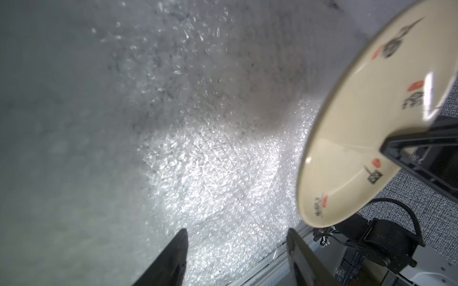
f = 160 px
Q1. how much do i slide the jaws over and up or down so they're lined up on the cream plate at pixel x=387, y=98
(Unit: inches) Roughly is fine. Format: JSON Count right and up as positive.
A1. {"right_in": 4, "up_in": 3}

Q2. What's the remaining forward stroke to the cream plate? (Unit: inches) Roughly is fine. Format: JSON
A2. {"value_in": 2}

